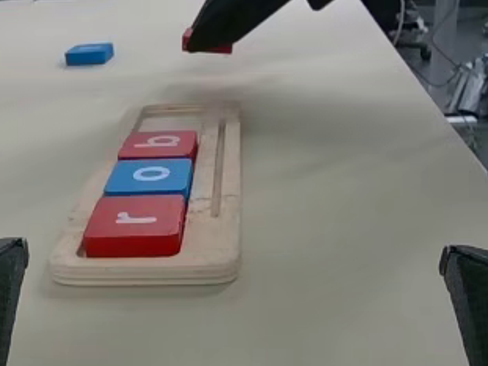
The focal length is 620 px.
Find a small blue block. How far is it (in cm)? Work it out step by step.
Pixel: (135, 176)
Edge pixels: (111, 176), (190, 179)
Size in pixels = sqrt((190 - 111)^2 + (179 - 176)^2) = 79 px
Actual size: about 3.1 cm
Depth = focal length * actual size / size in pixels = 620 * 3.1 / 79 = 24.3 cm
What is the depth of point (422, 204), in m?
0.23
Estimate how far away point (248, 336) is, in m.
0.16
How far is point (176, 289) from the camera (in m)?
0.19
